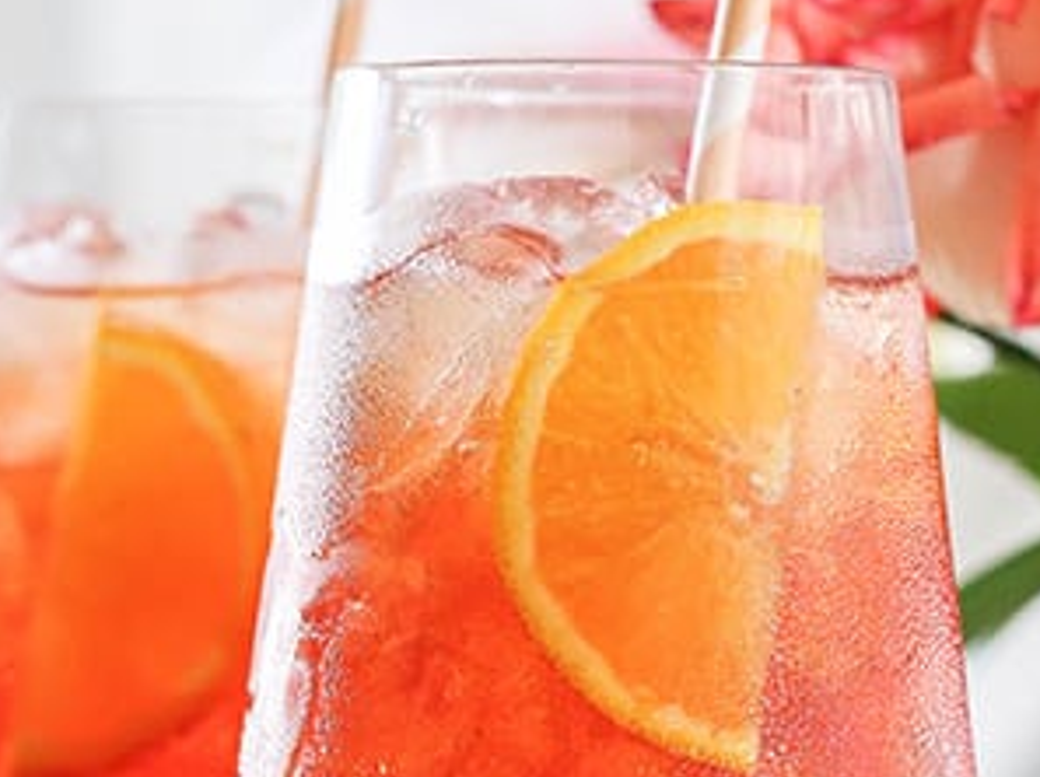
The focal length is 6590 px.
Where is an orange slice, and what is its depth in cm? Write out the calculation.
Location: (663, 467)
Edge pixels: (635, 733), (691, 208)
Apparent size = sqrt((691 - 635)^2 + (733 - 208)^2) = 528 px
Actual size: about 6.0 cm
Distance = focal length * actual size / apparent size = 6590 * 6.0 / 528 = 74.9 cm
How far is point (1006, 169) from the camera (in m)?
0.876
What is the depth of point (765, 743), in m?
0.752
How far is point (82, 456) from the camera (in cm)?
91.4
